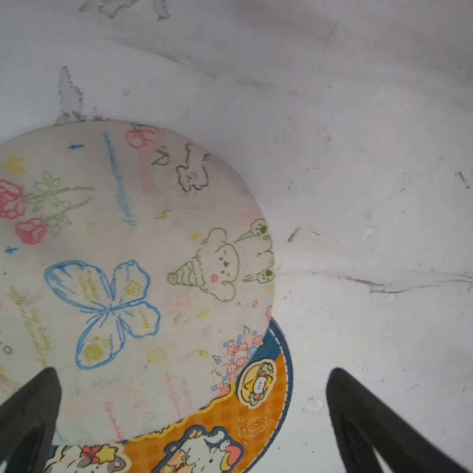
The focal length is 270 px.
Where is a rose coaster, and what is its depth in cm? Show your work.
Location: (91, 261)
Endpoints: (81, 123), (100, 442)
Apparent span = √((100 − 81)² + (442 − 123)²) = 320 px
Physical span ≈ 16.9 cm
Depth = focal length × physical span ÷ apparent span = 270 × 16.9 ÷ 320 = 14.3 cm
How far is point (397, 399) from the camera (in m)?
0.220
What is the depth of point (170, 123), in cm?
12.4
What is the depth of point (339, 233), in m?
0.161
